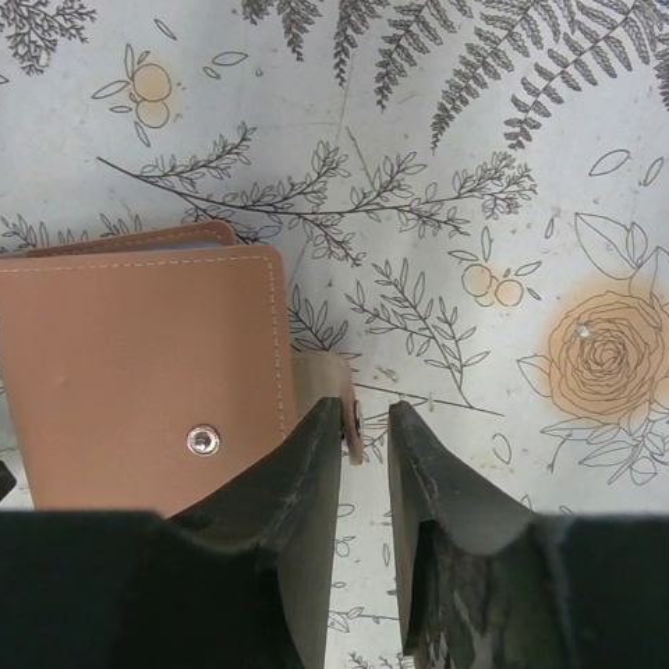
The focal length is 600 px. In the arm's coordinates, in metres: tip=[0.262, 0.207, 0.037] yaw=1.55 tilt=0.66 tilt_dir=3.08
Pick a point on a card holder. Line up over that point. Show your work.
Card holder: pixel (137, 319)
Where the gripper would land: (360, 376)
Error right in the image ≈ -0.059 m
Error up in the image ≈ 0.022 m
Image right, in the arm's axes = (cos(yaw), sin(yaw)) = (cos(1.55), sin(1.55)) = (0.021, 1.000)
Image up, in the arm's axes = (-sin(yaw), cos(yaw)) = (-1.000, 0.021)
Move = error right × image right + error up × image up = -0.059 × (0.021, 1.000) + 0.022 × (-1.000, 0.021) = (-0.023, -0.059) m
Goal = tip + move = (0.262, 0.207) + (-0.023, -0.059) = (0.239, 0.148) m
Distance to move = √((-0.023)² + (-0.059)²) = 0.063 m
Lined up already (within 0.02 m)? 0.063 ≥ 0.02, so no
